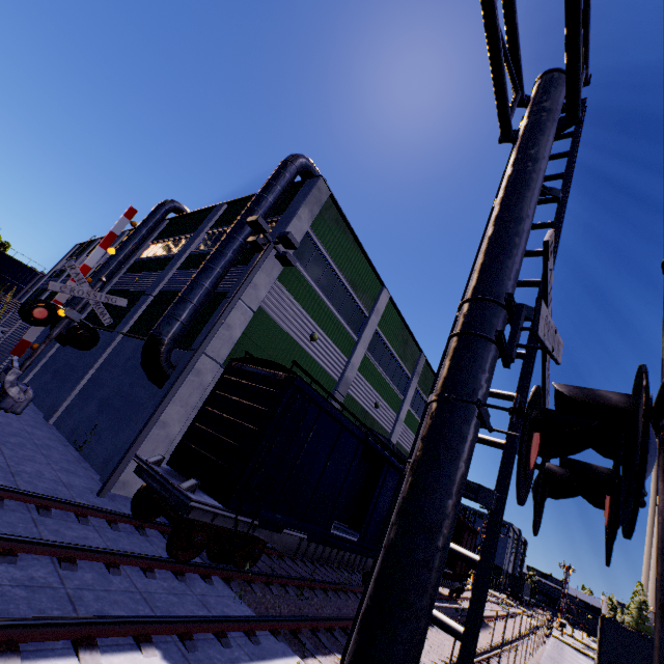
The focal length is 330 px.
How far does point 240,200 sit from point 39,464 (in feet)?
52.7

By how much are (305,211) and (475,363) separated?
13907mm

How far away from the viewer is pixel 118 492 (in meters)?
10.2

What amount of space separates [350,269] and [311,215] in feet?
13.4

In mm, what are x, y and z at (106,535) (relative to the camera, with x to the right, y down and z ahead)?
(-4816, 4351, 7086)

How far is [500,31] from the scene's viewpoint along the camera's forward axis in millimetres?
4070

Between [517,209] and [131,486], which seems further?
[131,486]

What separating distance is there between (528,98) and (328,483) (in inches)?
402

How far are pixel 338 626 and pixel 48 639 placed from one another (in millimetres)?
6993

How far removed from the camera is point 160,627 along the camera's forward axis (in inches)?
191

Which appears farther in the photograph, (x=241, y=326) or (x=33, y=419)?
(x=33, y=419)

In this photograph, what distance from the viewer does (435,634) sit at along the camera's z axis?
12.6 metres

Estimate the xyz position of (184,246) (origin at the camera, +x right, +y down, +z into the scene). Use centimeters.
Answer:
(-887, -514, 1992)

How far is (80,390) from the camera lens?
1577 centimetres

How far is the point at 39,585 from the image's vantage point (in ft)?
15.2

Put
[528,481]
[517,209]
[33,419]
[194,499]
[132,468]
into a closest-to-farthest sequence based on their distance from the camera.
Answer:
[528,481] → [517,209] → [194,499] → [132,468] → [33,419]

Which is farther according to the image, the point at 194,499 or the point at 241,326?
the point at 241,326

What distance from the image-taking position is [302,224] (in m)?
15.2

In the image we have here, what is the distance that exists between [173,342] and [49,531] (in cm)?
679

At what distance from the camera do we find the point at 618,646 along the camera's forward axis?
2038cm

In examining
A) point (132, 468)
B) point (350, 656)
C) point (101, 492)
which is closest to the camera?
point (350, 656)

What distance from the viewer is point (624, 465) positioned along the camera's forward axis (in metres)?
1.45

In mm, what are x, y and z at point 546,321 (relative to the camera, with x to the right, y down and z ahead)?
(1530, -78, 2371)
